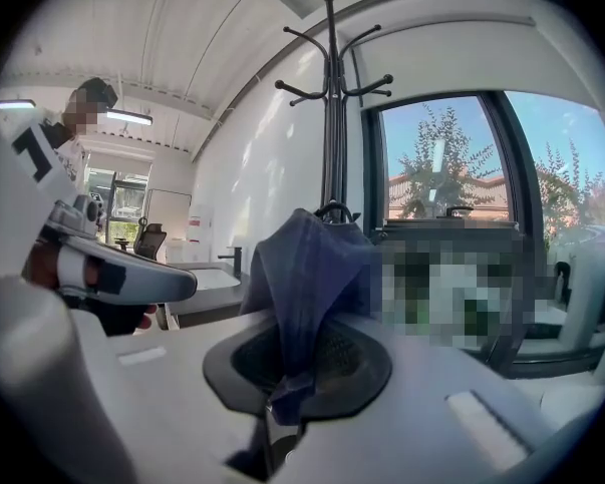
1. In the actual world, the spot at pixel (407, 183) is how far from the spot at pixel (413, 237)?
0.259 meters
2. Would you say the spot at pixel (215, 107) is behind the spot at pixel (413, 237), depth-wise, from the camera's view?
yes
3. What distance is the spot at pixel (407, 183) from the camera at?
0.605 meters
